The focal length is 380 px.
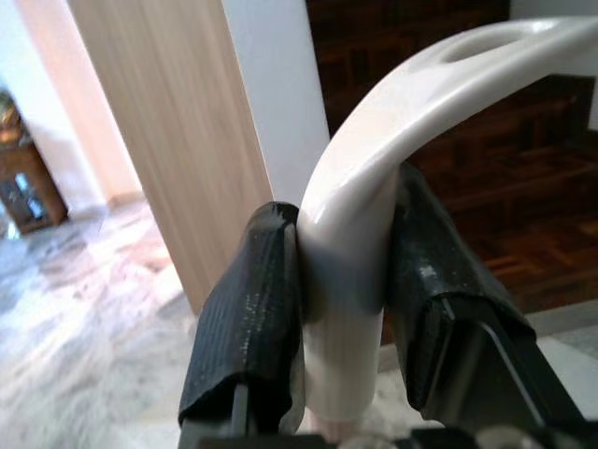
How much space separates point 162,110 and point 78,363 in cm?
91.4

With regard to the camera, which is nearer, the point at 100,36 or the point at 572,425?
the point at 572,425

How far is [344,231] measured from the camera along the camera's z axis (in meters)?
0.07

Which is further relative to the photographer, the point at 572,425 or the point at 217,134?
the point at 217,134

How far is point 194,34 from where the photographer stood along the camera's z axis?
1.00m

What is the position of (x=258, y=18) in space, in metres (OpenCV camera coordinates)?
(-0.066, -0.334, 0.622)

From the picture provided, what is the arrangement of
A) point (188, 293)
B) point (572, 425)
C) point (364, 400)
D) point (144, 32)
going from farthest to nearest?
1. point (188, 293)
2. point (144, 32)
3. point (364, 400)
4. point (572, 425)

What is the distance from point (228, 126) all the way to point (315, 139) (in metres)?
0.47

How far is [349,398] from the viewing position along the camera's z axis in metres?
0.10

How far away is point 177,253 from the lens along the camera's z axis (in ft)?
4.18

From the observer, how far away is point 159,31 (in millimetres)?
991

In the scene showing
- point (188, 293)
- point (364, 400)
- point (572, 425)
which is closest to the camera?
point (572, 425)

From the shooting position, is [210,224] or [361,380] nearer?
[361,380]

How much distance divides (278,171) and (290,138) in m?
0.07

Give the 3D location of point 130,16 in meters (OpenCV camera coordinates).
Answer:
(-0.436, -0.529, 0.976)

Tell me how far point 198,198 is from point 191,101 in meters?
0.30

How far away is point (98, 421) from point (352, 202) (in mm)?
1251

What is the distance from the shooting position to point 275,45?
641 mm

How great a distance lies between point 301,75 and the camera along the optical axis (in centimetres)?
66.4

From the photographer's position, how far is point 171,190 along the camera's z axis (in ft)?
3.87

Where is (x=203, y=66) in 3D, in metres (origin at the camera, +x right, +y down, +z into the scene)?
(-0.259, -0.418, 1.029)

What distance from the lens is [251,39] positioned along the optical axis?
2.084 feet

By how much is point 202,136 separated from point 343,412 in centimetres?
109.1
